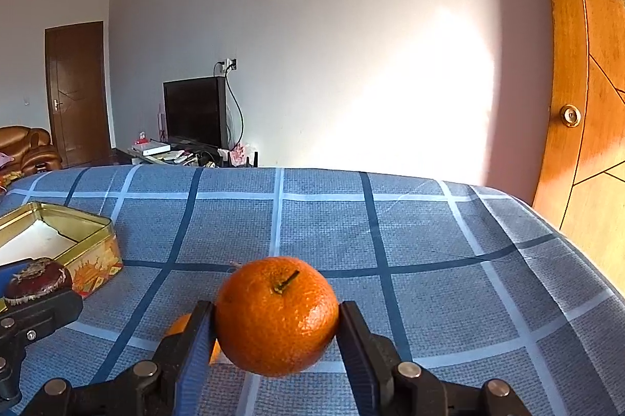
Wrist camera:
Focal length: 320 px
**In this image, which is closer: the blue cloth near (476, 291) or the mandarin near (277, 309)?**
mandarin

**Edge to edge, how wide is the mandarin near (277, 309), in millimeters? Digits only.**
43

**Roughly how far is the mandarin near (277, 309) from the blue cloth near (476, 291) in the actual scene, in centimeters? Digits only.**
21.7

